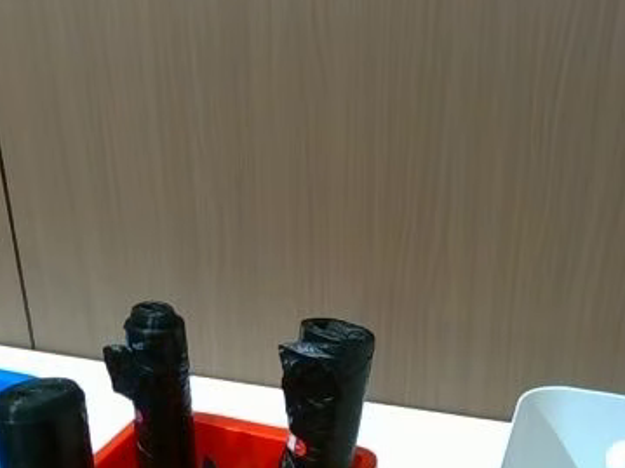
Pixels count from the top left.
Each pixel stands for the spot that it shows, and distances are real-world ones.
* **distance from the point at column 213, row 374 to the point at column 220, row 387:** 2 cm
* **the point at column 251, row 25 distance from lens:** 58 cm
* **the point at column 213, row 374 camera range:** 69 cm
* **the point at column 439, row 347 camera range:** 61 cm
